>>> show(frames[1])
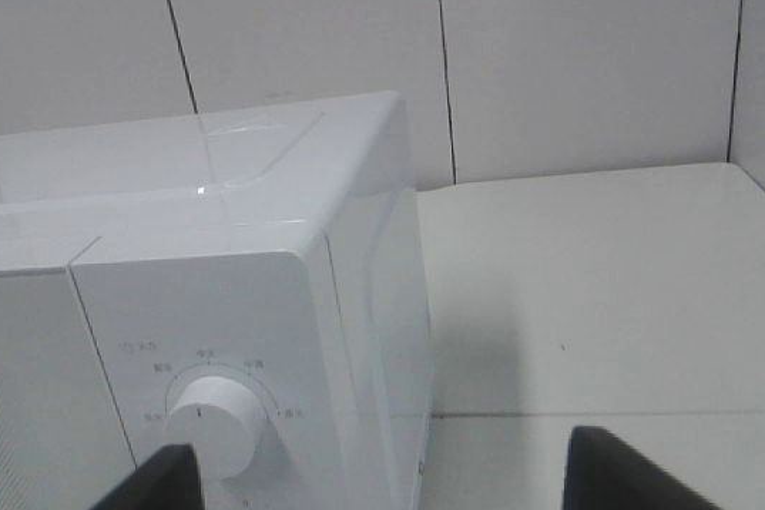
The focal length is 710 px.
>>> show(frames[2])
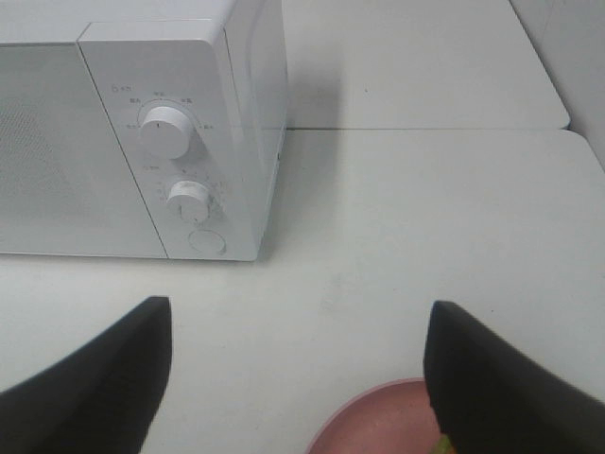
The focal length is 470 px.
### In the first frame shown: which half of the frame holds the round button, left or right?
left

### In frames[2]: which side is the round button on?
left

